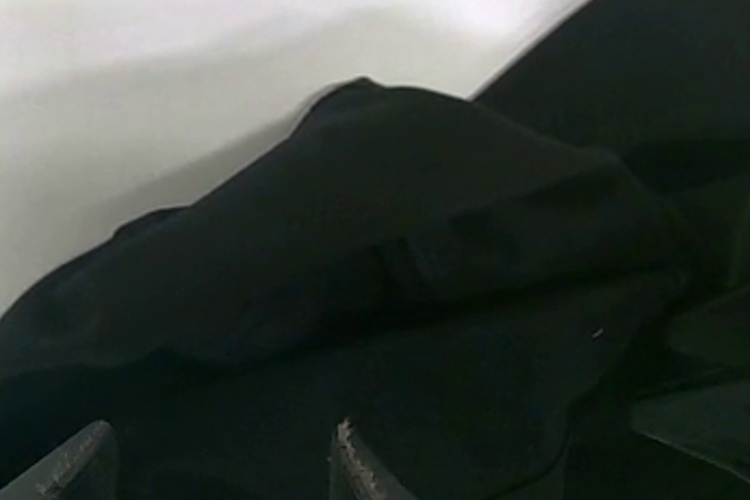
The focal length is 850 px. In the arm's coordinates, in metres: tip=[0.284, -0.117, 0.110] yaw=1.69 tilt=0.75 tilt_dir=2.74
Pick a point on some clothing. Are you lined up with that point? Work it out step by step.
Clothing: at (447, 273)
Spot straight below the gripper: (106, 341)
Offset right in the picture ≈ 0.104 m
Offset up in the picture ≈ 0.011 m
Picture right, in the arm's axes = (cos(yaw), sin(yaw)) = (cos(1.69), sin(1.69)) = (-0.119, 0.993)
Picture up, in the arm's axes = (-sin(yaw), cos(yaw)) = (-0.993, -0.119)
Move = offset right × picture right + offset up × picture up = 0.104 × (-0.119, 0.993) + 0.011 × (-0.993, -0.119) = (-0.023, 0.102) m
New position = tip + move = (0.284, -0.117) + (-0.023, 0.102) = (0.261, -0.015) m
Length of the move = √((-0.023)² + 0.102²) = 0.105 m
Lined up (within 0.02 m)? 0.105 ≥ 0.02, so no
